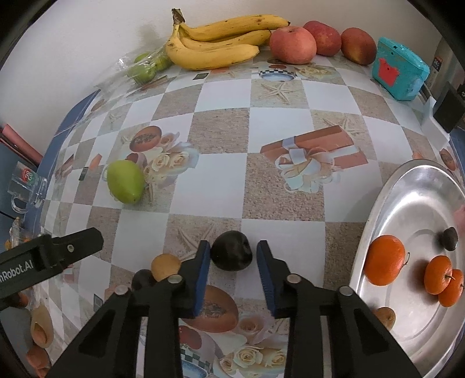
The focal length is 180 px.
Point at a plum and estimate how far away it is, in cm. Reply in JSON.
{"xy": [231, 255], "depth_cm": 11.2}
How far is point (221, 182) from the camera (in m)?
0.154
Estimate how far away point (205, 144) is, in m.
0.172
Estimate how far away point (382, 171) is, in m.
0.124
